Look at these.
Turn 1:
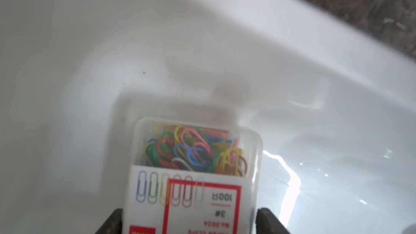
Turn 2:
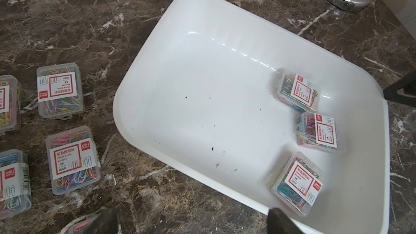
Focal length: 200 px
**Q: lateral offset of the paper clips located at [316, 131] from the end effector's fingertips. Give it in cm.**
19.4 to the right

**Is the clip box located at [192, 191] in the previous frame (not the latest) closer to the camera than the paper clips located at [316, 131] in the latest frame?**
Yes.

